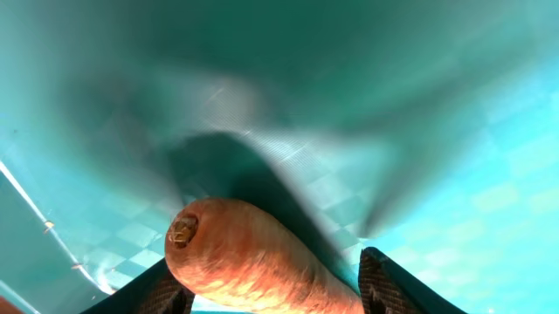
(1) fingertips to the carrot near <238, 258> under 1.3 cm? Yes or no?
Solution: no
